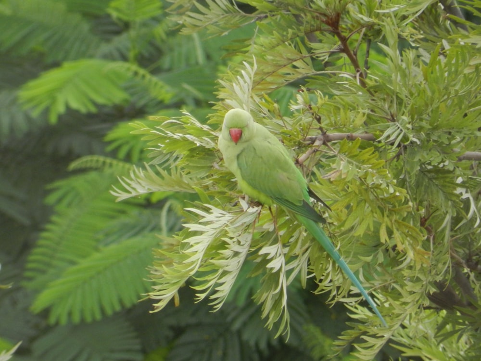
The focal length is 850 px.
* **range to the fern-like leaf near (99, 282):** 148.1 cm.
